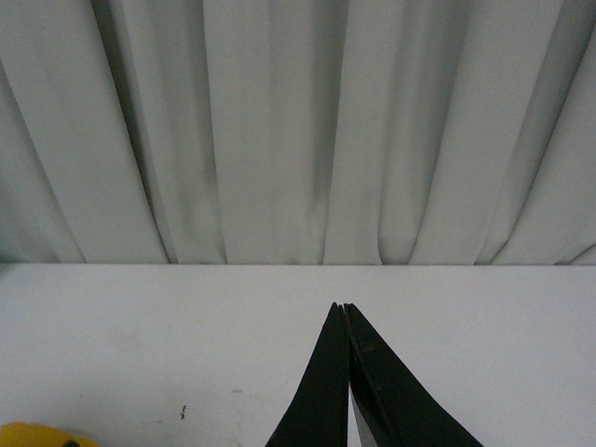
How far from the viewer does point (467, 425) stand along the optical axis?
1.162ft

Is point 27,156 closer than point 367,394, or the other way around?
point 367,394

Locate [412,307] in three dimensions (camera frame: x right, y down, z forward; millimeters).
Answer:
(151, 106, 491)

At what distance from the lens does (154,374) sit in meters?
0.399

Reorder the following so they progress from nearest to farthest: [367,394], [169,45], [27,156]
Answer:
[367,394]
[169,45]
[27,156]

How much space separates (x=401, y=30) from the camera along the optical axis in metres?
0.377

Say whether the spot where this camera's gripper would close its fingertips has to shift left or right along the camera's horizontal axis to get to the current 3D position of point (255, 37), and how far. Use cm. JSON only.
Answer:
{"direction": "left", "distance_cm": 5.1}

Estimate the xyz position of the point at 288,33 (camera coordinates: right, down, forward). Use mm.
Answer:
(-10, -198, 375)

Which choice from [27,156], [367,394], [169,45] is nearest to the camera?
[367,394]

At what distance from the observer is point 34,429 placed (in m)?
0.317

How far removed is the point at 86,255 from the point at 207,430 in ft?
1.140

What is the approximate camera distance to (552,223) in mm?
513

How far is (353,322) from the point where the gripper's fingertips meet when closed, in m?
0.014

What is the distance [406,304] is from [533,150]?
0.254 metres

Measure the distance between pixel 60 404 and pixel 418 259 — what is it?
0.479 m

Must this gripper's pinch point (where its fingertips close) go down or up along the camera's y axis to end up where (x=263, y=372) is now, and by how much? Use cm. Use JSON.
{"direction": "down", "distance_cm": 13.5}

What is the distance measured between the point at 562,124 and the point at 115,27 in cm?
51.3

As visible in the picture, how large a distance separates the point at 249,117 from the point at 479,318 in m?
0.380

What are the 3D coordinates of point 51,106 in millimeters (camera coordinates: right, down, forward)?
(-277, -137, 413)

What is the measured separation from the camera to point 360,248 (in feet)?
1.787

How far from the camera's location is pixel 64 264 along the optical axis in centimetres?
57.1

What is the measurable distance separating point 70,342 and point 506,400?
1.610ft

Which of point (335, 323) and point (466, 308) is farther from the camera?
point (466, 308)

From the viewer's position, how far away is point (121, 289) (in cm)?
52.0

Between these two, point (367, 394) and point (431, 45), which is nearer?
point (367, 394)

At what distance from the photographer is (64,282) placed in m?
0.532

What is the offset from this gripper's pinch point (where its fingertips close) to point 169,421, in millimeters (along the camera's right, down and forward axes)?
(-132, 163, 253)
